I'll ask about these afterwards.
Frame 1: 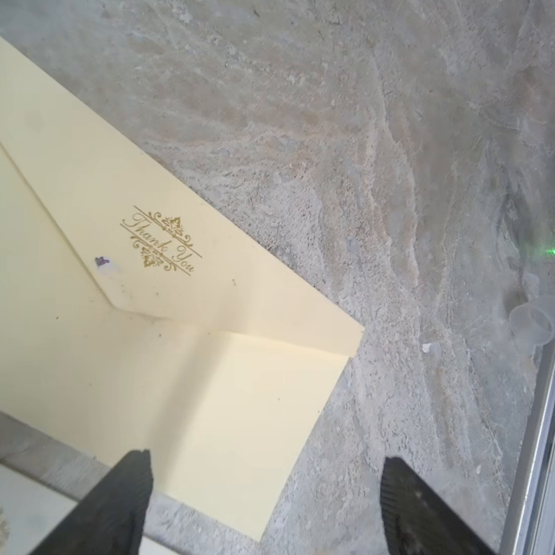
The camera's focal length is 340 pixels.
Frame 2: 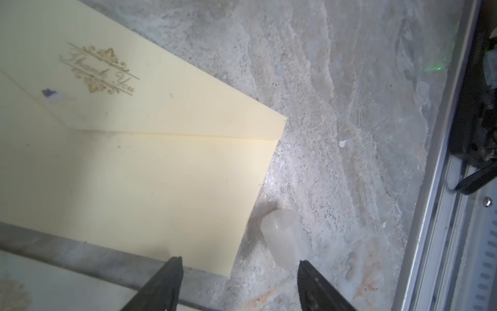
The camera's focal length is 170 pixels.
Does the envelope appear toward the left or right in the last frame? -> Left
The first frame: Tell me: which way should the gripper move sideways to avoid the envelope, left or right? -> Right
